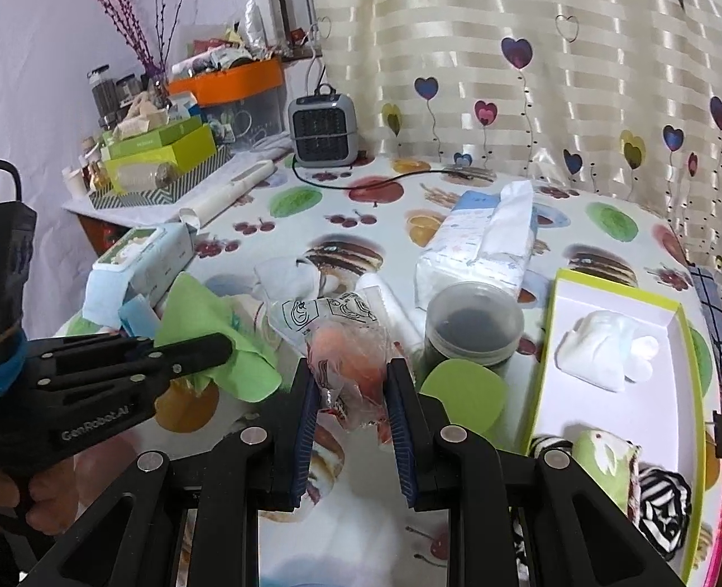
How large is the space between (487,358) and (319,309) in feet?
0.407

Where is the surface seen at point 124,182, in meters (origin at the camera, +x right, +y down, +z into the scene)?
(-0.486, -0.226, 0.558)

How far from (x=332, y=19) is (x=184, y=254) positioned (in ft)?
1.683

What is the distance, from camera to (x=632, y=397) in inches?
8.28

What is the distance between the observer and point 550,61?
0.445 m

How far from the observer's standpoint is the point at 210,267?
401 mm

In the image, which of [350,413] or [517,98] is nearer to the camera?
[350,413]

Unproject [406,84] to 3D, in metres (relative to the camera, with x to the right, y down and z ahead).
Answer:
(0.093, -0.406, 0.579)

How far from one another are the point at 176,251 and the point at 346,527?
35.9cm

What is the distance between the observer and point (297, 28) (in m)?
0.692

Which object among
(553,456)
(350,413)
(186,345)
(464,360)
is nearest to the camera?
(553,456)

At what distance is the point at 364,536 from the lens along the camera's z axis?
176mm

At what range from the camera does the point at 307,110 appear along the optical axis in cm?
52.3

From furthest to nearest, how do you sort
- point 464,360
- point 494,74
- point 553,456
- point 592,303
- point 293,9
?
point 293,9 > point 494,74 > point 592,303 > point 464,360 > point 553,456

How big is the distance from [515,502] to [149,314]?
32.3cm

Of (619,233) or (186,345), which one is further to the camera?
(619,233)

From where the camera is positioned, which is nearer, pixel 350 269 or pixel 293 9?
pixel 350 269

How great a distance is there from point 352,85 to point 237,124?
1.034 ft

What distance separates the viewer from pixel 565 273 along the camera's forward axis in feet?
0.934

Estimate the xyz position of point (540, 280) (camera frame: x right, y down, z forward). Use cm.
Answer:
(19.0, -1.3, 32.9)

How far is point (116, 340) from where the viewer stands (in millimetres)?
165

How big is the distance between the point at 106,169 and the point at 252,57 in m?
0.458

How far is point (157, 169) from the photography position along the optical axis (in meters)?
0.551
